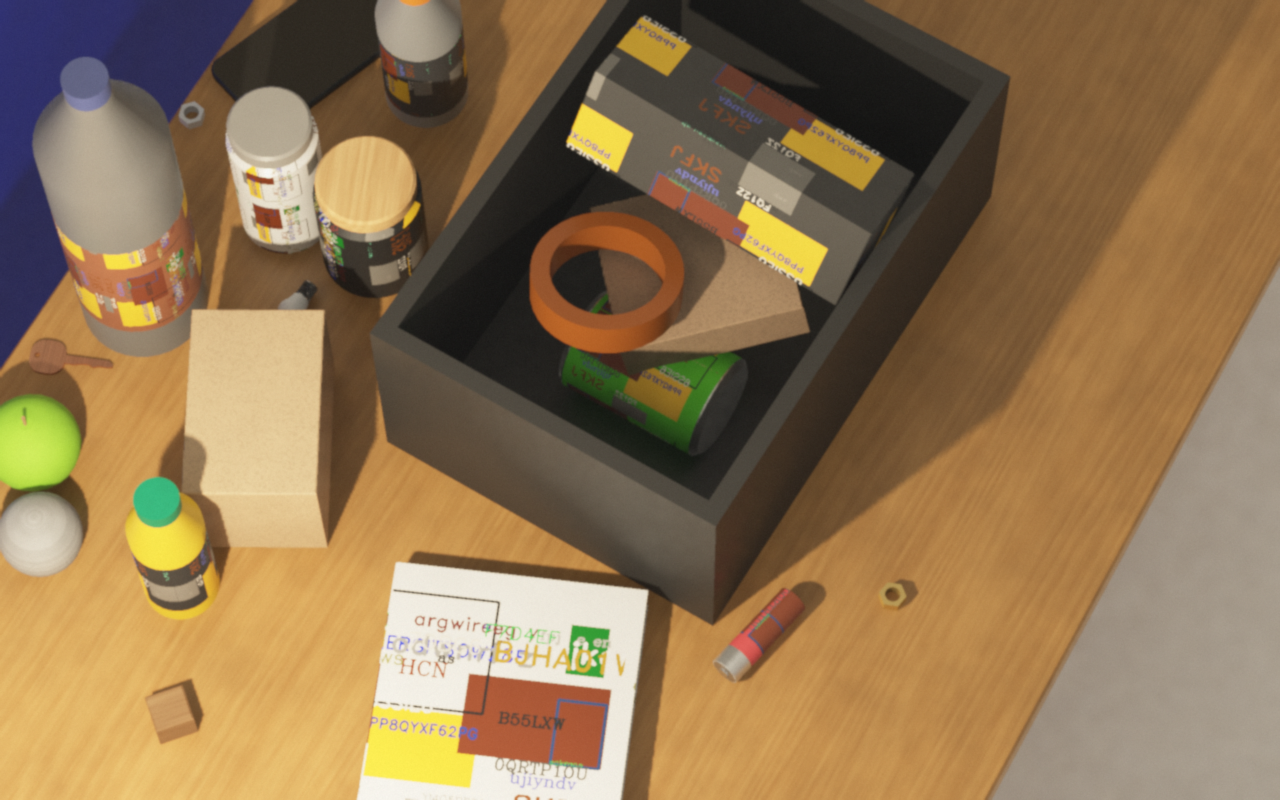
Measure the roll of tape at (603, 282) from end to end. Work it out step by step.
Actual span: about 10.0 cm
Opposite edges: (530, 282), (683, 282)
Apparent span = 683 - 530 = 153 px
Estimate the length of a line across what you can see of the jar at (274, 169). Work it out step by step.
Actual span: about 5.9 cm
Opposite edges: (234, 178), (319, 161)
Apparent span = sqrt((319 - 234)^2 + (178 - 161)^2) = 87 px
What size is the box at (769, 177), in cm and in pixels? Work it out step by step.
Actual span: about 21.4 cm
Opposite edges: (594, 74), (878, 241)
Apparent span = sqrt((878 - 594)^2 + (241 - 74)^2) = 329 px
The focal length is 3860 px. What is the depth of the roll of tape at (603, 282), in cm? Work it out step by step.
Distance = focal length * actual span / apparent span = 3860 * 10.0 / 153 = 252.3 cm
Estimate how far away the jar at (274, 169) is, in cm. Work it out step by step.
Distance = focal length * actual span / apparent span = 3860 * 5.9 / 87 = 261.8 cm
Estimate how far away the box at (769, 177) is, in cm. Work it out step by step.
Distance = focal length * actual span / apparent span = 3860 * 21.4 / 329 = 251.1 cm
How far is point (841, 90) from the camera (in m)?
2.681
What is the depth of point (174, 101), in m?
3.339
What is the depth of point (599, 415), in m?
2.643
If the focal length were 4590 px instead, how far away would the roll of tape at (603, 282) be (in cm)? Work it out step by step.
Distance = focal length * actual span / apparent span = 4590 * 10.0 / 153 = 300.0 cm
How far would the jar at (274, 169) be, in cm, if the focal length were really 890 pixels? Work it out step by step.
Distance = focal length * actual span / apparent span = 890 * 5.9 / 87 = 60.4 cm
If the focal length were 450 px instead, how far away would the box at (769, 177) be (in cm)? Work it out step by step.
Distance = focal length * actual span / apparent span = 450 * 21.4 / 329 = 29.3 cm
